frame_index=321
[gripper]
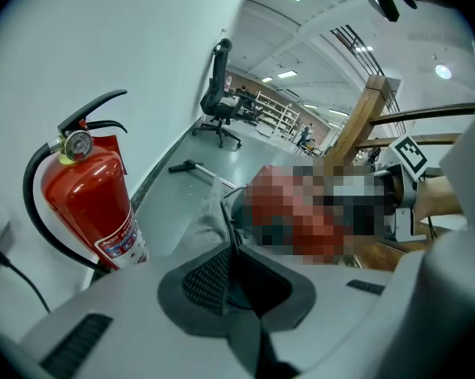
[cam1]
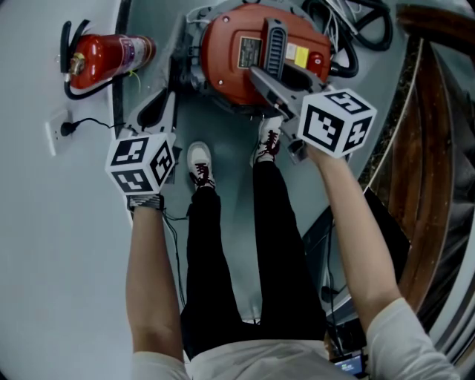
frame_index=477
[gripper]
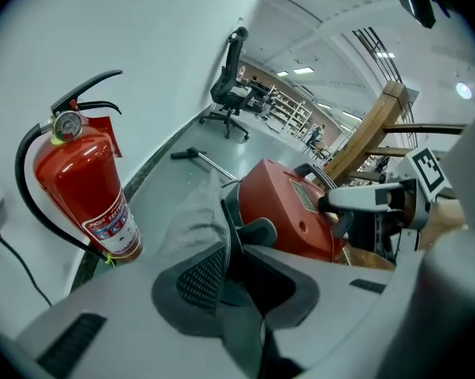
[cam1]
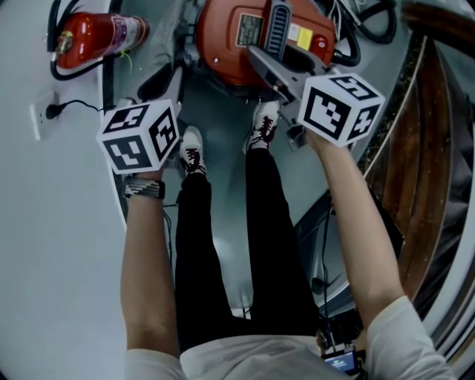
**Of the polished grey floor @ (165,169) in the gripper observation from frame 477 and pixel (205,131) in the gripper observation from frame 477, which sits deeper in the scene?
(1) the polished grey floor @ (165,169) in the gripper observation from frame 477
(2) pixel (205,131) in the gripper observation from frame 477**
(2)

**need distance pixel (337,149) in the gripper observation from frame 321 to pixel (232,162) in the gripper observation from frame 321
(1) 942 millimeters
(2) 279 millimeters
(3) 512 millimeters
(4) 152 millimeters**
(1)

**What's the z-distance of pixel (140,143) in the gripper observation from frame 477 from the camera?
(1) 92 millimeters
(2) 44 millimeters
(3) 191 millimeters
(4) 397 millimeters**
(4)

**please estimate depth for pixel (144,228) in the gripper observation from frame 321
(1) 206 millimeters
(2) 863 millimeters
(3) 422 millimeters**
(3)

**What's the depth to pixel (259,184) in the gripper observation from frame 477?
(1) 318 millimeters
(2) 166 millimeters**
(2)

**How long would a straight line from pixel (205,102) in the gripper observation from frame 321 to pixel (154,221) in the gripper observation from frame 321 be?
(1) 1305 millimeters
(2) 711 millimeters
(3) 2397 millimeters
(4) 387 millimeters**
(1)

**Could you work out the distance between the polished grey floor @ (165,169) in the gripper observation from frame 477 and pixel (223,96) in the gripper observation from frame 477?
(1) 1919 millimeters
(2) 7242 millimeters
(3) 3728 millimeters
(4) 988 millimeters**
(4)

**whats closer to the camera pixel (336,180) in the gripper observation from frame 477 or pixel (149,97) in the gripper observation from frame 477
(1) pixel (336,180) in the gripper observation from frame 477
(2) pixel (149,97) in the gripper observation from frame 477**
(2)

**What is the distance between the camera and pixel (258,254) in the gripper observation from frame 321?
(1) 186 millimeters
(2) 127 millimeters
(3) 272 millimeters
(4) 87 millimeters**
(4)

